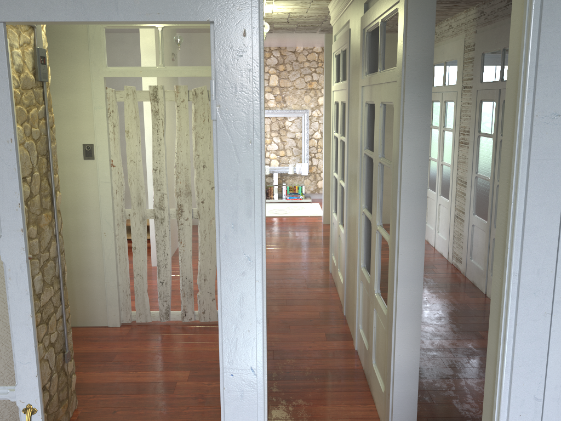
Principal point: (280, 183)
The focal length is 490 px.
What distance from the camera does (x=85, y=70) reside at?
156 inches

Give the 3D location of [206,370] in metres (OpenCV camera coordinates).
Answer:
(-0.55, 1.40, 3.62)

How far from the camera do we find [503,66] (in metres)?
4.61

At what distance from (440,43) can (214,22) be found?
5774 mm

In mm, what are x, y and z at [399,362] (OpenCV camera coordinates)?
(651, 984, 2664)

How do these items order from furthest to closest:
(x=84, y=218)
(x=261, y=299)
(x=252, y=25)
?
(x=84, y=218), (x=261, y=299), (x=252, y=25)

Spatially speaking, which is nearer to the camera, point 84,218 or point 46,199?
point 46,199

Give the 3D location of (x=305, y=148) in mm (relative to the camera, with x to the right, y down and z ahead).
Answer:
(496, -686, 9643)

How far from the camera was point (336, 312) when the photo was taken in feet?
15.1

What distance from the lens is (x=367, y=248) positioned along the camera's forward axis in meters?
3.80

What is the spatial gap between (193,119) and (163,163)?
450mm

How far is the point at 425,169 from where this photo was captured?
248 centimetres

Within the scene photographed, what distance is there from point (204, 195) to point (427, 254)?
3.43 m

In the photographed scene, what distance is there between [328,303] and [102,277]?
2.14 metres

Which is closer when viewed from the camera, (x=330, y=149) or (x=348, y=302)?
(x=348, y=302)

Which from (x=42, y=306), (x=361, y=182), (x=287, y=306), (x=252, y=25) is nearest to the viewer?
(x=252, y=25)

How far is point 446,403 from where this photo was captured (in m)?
3.22

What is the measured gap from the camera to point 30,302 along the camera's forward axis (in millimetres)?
1328

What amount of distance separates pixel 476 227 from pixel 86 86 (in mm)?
4121

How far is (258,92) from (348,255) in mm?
3272

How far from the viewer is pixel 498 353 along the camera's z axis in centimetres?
140

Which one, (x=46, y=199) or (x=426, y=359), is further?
(x=426, y=359)

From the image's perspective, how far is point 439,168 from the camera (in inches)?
253
